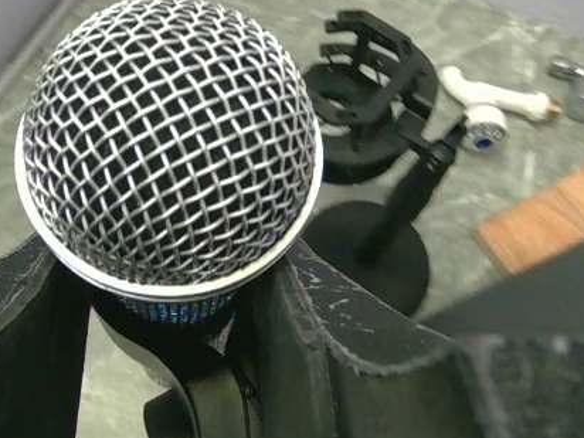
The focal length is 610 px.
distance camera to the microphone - 0.090m.
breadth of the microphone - 0.051m.
